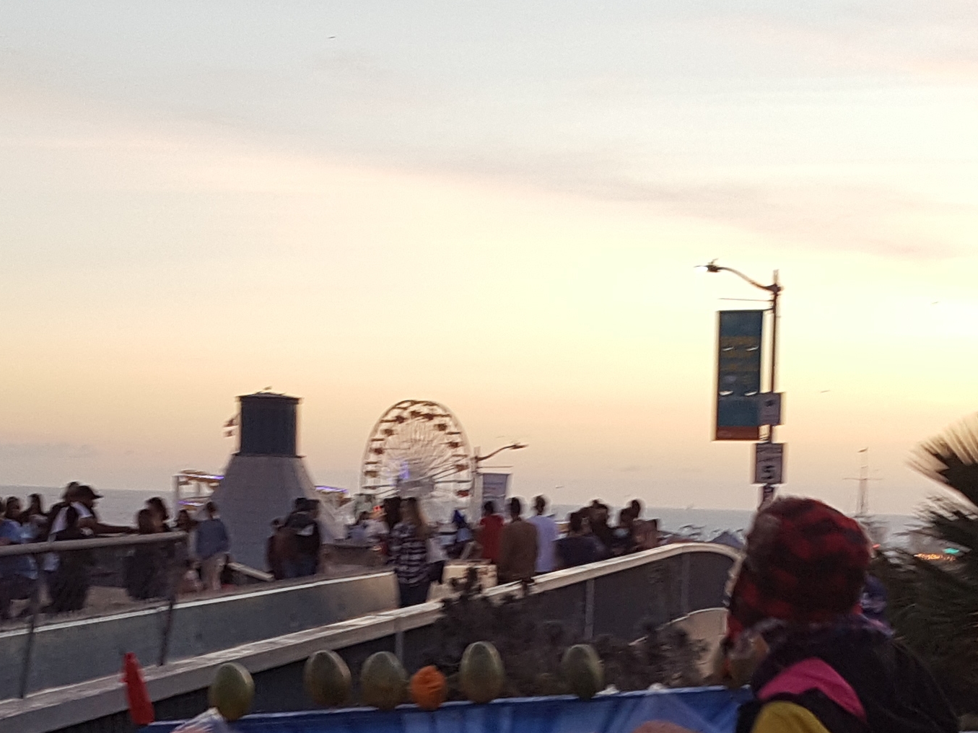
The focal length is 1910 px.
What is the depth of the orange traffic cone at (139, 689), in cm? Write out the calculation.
Edges: (126, 652), (145, 725)
Physical size ≈ 21.1 cm
Size in pixels = √((145 - 126)² + (725 - 652)²) = 75 px
Distance from the camera = focal length × physical size / size in pixels = 1910 × 21.1 / 75 = 537.3 cm
